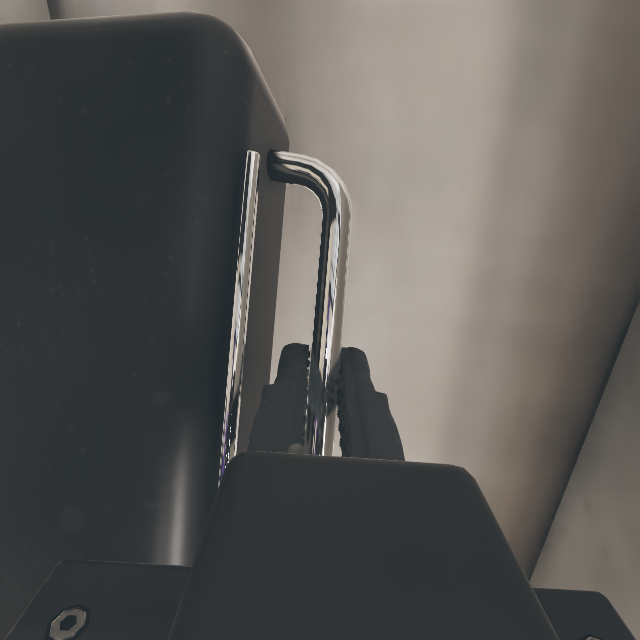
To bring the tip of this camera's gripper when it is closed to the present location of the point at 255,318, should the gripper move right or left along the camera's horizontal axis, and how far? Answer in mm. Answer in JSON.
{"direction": "left", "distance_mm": 27}

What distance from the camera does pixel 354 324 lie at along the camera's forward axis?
0.34 metres

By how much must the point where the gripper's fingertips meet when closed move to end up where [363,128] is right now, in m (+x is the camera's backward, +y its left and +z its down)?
(-0.104, -0.029, -0.154)

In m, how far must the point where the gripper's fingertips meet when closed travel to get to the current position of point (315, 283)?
0.17

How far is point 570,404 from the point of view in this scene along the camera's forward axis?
0.34m

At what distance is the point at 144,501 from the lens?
0.385ft

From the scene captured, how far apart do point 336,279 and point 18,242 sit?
108mm

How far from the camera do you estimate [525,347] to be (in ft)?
1.05

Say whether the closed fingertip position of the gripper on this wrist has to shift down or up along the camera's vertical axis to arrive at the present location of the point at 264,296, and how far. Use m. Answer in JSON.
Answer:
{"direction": "up", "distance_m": 0.029}

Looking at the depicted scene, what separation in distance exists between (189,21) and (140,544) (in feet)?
0.54

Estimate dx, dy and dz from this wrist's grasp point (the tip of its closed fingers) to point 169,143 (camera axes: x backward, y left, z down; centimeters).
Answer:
(4.9, 4.8, -7.3)

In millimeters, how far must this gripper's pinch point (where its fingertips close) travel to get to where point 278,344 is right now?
192

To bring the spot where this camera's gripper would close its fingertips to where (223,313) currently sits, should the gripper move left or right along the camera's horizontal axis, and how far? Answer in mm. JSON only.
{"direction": "left", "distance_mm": 33}

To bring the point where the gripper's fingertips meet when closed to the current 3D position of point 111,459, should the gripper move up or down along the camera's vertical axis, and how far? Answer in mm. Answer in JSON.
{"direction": "down", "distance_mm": 24}

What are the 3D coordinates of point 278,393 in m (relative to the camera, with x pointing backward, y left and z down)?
(-0.123, 0.013, 0.023)

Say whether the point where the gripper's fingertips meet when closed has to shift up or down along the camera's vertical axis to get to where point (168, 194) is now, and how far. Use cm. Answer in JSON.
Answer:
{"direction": "up", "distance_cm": 5.7}

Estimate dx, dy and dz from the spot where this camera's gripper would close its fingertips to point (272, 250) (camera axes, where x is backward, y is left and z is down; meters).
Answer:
(-0.001, 0.022, -0.049)

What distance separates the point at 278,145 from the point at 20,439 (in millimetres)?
144

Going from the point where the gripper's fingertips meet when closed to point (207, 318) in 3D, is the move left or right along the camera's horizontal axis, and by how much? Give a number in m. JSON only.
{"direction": "left", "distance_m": 0.037}

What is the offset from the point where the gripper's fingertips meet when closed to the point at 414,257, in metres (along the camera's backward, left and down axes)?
(-0.136, -0.073, -0.068)
